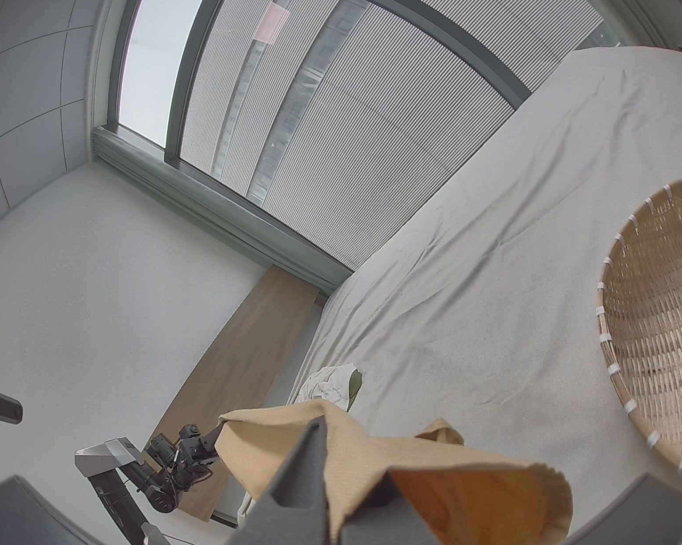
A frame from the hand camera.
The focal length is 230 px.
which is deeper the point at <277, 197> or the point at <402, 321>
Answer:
the point at <277, 197>
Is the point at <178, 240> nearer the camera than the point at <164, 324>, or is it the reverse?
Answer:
the point at <164, 324>
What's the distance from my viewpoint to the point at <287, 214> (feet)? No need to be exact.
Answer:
5 feet
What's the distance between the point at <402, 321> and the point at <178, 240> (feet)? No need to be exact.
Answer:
5 feet
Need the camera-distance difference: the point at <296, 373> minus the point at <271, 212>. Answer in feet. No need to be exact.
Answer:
-1 foot
